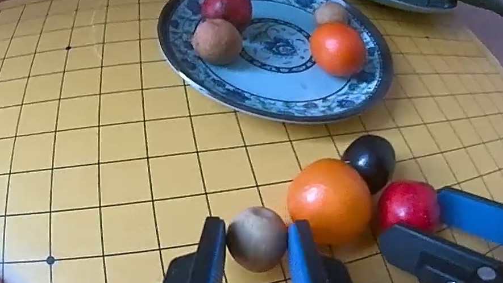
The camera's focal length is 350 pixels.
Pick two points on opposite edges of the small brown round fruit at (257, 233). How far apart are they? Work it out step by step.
Actual size ≈ 2.4 cm
Endpoints: (257, 206), (257, 271)
Size in pixels = 271 - 206 = 65 px
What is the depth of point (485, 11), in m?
0.366
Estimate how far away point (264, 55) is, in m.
0.207
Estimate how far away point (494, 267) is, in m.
0.090
